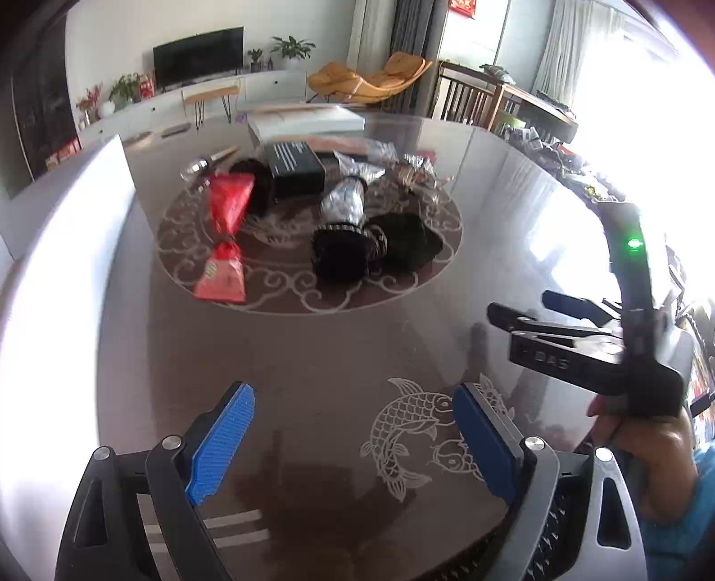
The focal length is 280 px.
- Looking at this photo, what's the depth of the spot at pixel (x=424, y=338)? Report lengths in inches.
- 8.6 in.
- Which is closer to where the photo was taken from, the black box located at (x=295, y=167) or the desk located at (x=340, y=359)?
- The desk.
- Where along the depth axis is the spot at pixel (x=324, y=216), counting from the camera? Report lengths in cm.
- 25.8 cm.
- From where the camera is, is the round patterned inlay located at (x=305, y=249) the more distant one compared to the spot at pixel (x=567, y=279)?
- No.
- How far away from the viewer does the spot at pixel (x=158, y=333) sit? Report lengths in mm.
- 186 mm.
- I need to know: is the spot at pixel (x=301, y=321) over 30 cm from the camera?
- No.
